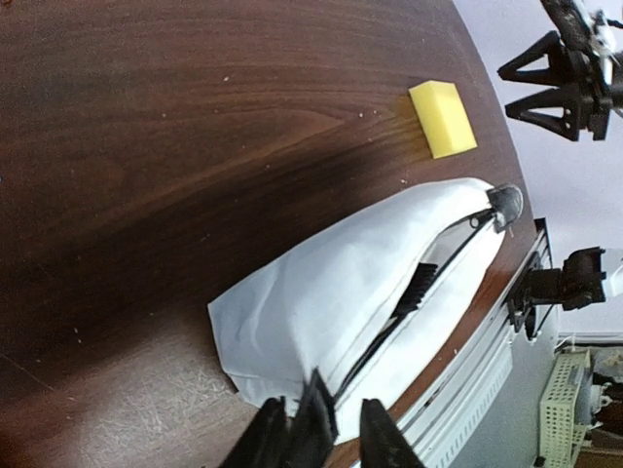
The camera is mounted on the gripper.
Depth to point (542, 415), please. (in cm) Approx. 53.3 cm
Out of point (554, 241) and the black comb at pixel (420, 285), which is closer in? The black comb at pixel (420, 285)
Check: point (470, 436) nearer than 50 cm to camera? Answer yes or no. Yes
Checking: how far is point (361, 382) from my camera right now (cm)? Approx. 11.5 cm
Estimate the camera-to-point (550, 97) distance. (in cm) Approx. 21.9 cm
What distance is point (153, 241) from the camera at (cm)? Approx. 16.8 cm
